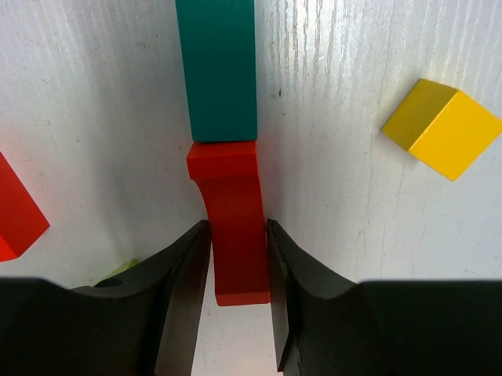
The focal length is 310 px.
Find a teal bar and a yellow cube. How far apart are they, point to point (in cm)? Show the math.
Teal bar: pixel (216, 27), depth ≈ 9.8 cm
Yellow cube: pixel (443, 128), depth ≈ 10.5 cm
Offset across the image ≈ 8.3 cm
Depth offset = 10.5 − 9.8 = 0.7 cm
Total distance = √(offset across the image² + depth offset²) = √(8.3² + 0.7²) = 8.3 cm
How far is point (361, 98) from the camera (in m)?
0.123
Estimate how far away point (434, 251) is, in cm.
16.0
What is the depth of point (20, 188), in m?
0.136
